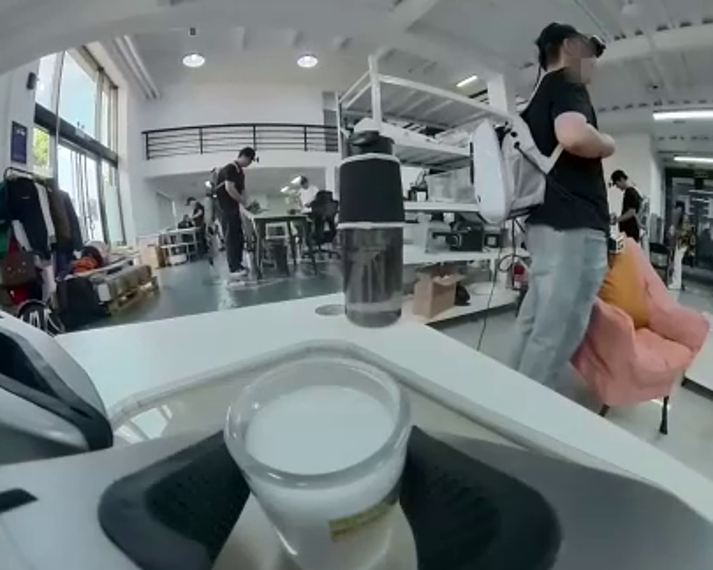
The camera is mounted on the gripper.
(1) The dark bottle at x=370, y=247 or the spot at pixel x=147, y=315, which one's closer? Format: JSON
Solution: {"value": "dark bottle at x=370, y=247"}
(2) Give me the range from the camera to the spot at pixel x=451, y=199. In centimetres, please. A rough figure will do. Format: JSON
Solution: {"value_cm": 225}
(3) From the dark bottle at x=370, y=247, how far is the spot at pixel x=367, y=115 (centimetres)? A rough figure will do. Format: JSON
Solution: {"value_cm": 231}
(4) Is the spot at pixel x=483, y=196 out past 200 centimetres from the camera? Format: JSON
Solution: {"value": false}
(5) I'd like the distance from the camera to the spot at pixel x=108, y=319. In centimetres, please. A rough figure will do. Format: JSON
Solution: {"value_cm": 176}
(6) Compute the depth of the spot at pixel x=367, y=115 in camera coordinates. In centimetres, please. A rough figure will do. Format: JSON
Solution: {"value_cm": 214}
